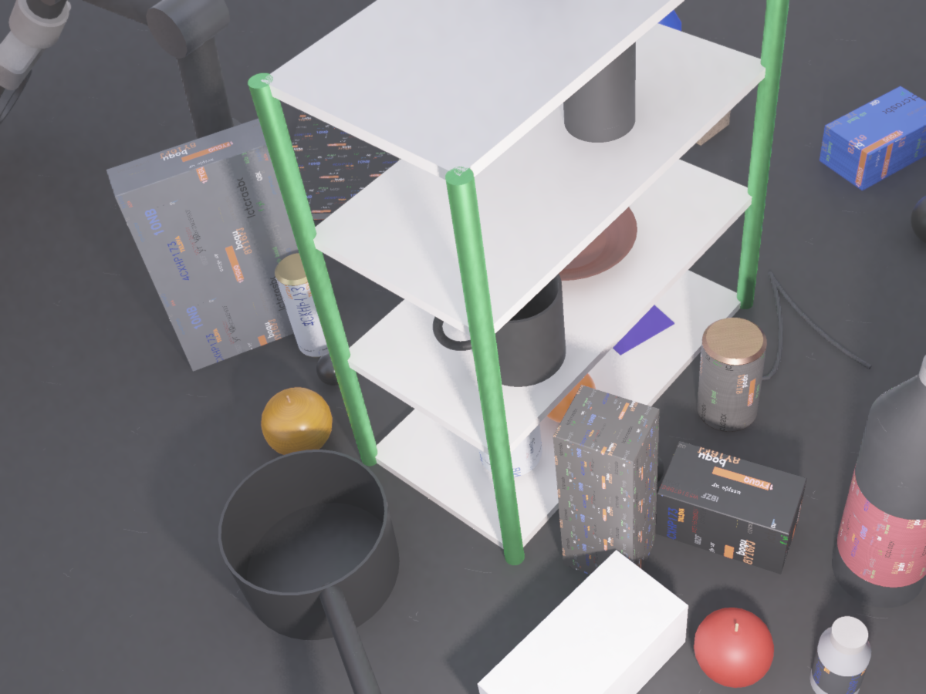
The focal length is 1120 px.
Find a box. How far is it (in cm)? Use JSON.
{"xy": [606, 479], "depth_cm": 100.0}
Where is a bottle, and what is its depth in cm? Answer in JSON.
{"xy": [841, 658], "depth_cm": 97.6}
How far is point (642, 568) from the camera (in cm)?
114.0
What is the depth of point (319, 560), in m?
1.186
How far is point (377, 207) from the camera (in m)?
1.030
